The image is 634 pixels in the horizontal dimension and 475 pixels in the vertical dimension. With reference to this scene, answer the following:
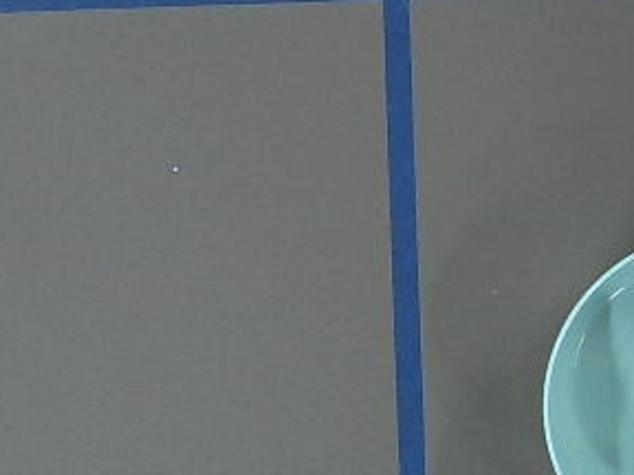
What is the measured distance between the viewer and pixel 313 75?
1.291 feet

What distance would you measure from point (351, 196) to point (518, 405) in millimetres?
103

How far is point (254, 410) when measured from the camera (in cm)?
40.1

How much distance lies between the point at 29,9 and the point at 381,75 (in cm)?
13.8

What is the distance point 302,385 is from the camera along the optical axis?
399 millimetres

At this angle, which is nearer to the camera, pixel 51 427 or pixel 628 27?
pixel 628 27

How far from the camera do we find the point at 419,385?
1.295 feet

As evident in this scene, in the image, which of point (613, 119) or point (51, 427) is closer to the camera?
point (613, 119)

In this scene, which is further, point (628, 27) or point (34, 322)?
point (34, 322)

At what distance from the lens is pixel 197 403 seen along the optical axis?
0.40 meters

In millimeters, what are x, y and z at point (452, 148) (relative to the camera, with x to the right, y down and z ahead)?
(52, -34, 390)

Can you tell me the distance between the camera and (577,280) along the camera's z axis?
388mm

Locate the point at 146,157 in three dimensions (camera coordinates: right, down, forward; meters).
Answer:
(-0.065, -0.031, 0.401)

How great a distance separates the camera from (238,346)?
15.76 inches

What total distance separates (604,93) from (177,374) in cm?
19.7

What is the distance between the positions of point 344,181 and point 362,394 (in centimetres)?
8.3

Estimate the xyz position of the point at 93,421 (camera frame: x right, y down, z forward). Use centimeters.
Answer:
(-8.6, 7.1, 40.7)

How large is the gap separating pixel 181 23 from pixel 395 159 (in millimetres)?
98

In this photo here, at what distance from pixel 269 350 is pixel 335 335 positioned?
2.6cm

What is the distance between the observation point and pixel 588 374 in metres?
0.39

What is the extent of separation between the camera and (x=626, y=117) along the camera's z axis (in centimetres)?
38.3
